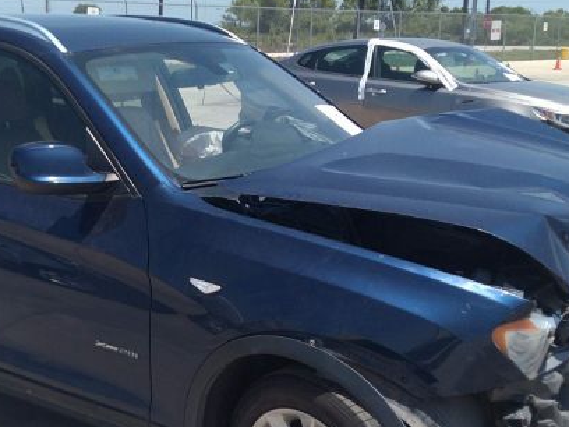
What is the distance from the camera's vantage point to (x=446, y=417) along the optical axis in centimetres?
279

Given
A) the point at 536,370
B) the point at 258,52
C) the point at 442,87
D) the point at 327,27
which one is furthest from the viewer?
the point at 327,27

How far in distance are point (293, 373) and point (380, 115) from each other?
903 cm

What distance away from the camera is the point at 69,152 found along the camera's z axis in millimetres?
3263

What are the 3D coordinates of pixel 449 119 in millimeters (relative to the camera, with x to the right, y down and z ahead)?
(745, -424, 4315)

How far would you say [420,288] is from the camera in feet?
9.16

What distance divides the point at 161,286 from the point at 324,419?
74cm

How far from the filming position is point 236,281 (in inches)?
120

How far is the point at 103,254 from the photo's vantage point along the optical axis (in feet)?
10.9

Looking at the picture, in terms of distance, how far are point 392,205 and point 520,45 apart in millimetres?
47025

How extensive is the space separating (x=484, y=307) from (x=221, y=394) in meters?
1.00

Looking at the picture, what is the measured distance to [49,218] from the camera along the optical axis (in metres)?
3.44

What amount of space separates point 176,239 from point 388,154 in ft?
3.05

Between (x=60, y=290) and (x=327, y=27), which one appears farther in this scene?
(x=327, y=27)

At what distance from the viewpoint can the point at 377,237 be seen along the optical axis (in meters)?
3.29

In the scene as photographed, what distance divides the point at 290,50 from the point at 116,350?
3173cm

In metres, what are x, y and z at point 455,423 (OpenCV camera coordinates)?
(0.51, 0.63, 2.80)

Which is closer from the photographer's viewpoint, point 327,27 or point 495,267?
point 495,267

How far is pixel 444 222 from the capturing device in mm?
2912

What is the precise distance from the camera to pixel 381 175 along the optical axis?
131 inches

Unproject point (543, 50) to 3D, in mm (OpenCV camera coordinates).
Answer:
(13088, -8221, 49071)

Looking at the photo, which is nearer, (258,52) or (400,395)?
(400,395)

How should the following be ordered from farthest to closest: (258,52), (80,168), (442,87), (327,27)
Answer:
(327,27) > (442,87) > (258,52) > (80,168)
